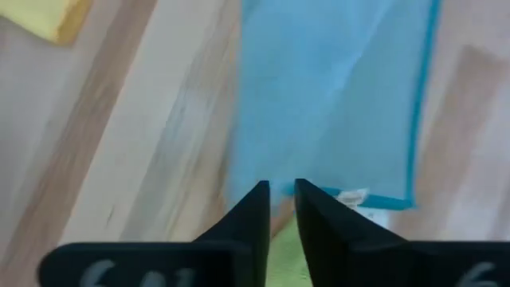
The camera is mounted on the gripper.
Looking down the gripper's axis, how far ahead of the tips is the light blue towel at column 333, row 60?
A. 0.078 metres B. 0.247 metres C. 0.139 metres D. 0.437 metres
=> C
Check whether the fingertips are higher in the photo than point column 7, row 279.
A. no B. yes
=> B
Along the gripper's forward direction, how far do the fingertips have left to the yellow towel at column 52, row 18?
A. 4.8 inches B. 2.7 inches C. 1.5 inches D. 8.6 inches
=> A
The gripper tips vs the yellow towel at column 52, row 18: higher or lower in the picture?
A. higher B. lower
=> B
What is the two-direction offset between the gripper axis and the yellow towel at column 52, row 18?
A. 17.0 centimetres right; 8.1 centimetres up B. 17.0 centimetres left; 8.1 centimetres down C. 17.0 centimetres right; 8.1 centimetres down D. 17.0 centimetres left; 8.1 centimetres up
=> D
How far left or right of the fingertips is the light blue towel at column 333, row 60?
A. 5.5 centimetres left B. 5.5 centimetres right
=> B
